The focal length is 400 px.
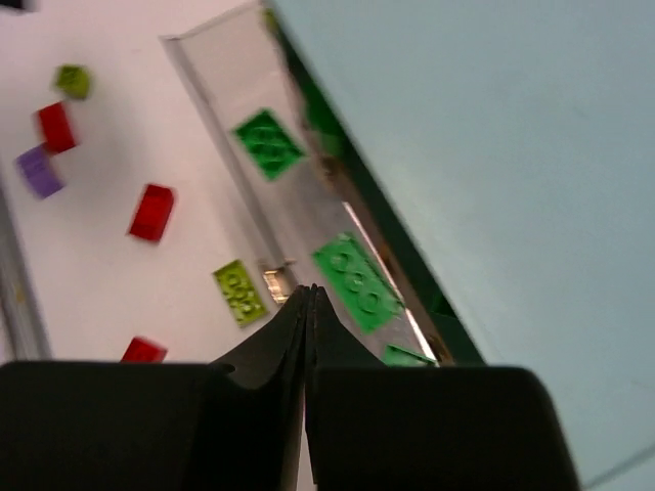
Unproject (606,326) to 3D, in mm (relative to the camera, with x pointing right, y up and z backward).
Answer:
(131, -35, -186)

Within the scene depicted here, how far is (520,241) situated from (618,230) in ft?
0.159

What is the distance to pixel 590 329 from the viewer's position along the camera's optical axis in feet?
0.611

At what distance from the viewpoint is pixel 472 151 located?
0.210 metres

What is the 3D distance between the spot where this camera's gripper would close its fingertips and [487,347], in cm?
9.4

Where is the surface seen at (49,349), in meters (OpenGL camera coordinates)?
(-0.303, -0.106, -0.431)

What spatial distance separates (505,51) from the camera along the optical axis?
22.1cm

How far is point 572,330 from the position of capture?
18.7cm

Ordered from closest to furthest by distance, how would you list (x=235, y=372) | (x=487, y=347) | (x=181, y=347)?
(x=235, y=372) < (x=487, y=347) < (x=181, y=347)

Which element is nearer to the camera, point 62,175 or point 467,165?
point 467,165

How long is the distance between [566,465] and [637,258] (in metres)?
0.210

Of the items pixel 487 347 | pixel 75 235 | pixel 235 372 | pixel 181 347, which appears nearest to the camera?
pixel 235 372

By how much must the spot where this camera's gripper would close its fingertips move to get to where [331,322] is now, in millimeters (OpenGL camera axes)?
(7, -2, 43)

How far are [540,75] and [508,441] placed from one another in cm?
24.0

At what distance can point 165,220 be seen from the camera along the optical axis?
449mm

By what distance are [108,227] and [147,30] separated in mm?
270

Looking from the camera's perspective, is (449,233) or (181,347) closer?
(449,233)

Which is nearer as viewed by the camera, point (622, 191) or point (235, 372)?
point (235, 372)

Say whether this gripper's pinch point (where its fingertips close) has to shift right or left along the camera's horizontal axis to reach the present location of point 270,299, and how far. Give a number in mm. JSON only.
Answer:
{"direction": "left", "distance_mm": 55}

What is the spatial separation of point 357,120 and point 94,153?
404 mm

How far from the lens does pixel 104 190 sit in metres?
0.471

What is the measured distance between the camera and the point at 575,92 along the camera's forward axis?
21.3 centimetres

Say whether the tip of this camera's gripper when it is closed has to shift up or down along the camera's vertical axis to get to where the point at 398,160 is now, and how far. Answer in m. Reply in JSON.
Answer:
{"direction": "up", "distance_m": 0.065}

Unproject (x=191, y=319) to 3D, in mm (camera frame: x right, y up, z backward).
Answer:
(-146, -73, -430)

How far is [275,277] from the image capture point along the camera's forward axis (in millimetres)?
435

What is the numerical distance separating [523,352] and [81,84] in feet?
1.818

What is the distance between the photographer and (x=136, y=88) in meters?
0.501
